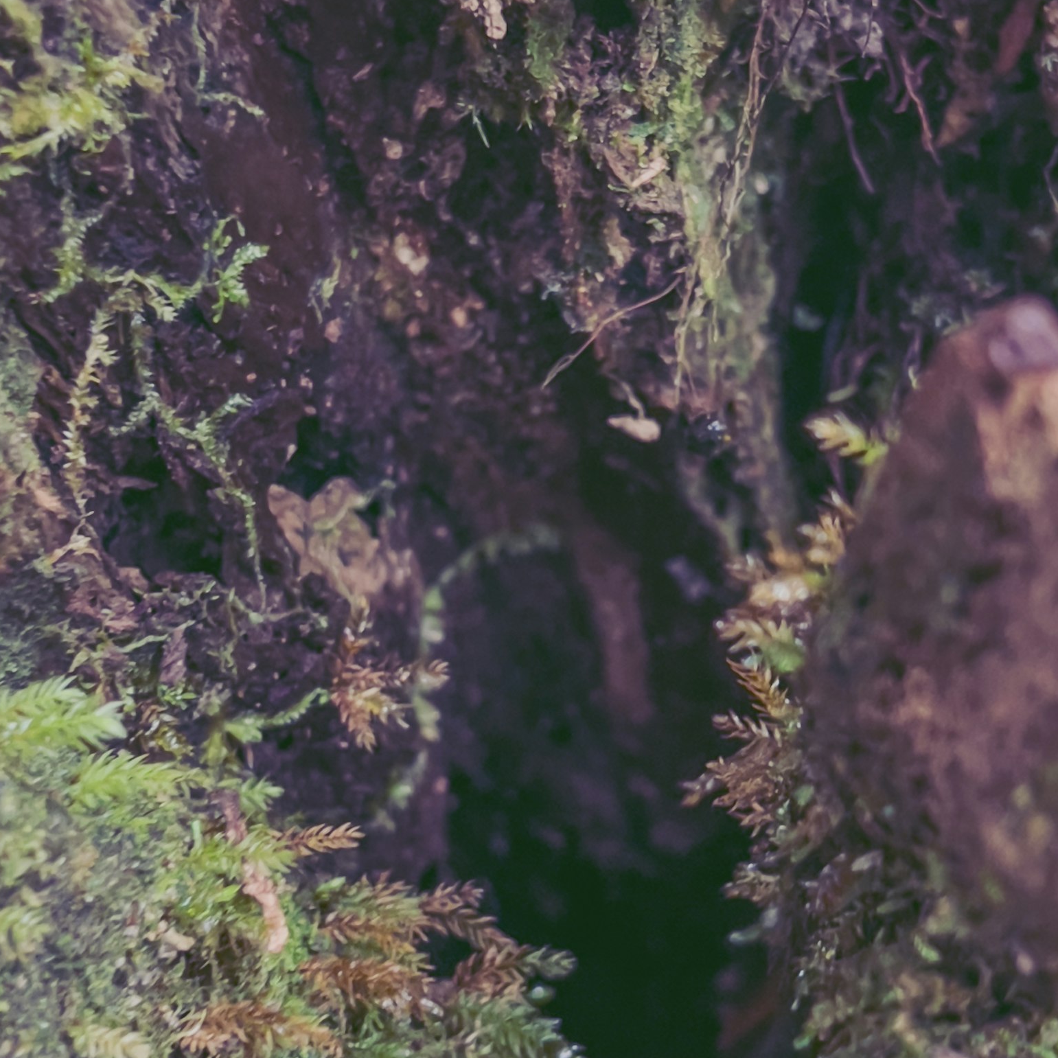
Estimate depth: pixel x=745, y=16.
=> Roughly 461 mm
What's the depth to the knot in wood?
=> Roughly 367 mm
Now find how far pixel x=12, y=923 is from the knot in wood at x=1010, y=649.
=> Roughly 196 mm
Give me the depth of pixel x=991, y=101.
=> Roughly 490 mm
How far is pixel x=12, y=923 from where the picture was taken?
=> Roughly 405 mm
